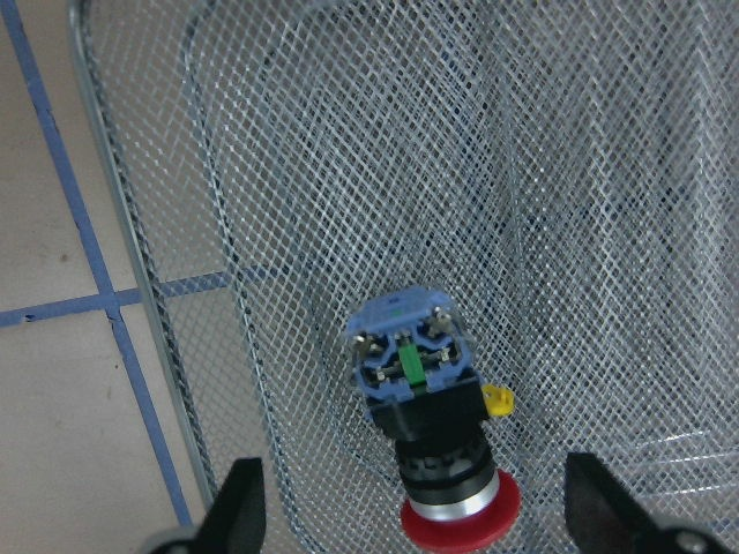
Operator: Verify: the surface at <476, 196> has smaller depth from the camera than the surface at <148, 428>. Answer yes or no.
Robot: yes
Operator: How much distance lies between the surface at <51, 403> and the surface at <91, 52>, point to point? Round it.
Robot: 12 inches
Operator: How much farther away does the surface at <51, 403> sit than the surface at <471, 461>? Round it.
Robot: 7 inches
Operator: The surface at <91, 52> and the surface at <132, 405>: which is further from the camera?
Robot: the surface at <132, 405>
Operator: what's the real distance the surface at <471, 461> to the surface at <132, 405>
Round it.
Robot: 10 inches
